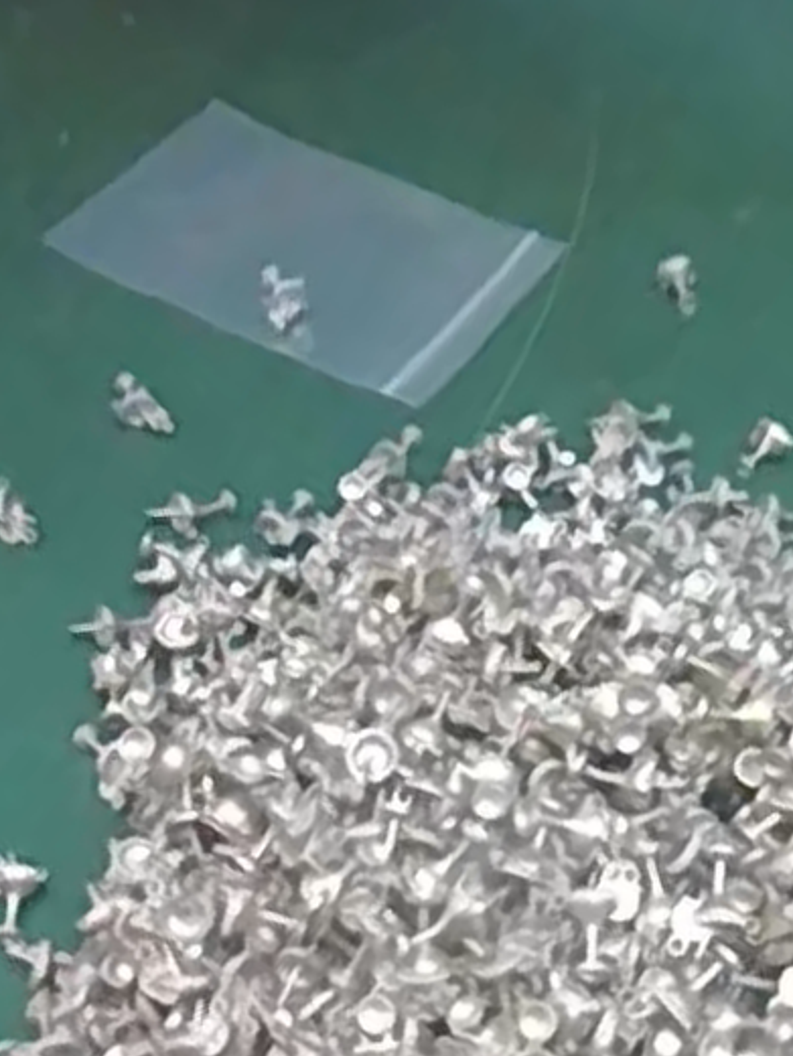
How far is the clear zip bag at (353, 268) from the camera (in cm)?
42.8
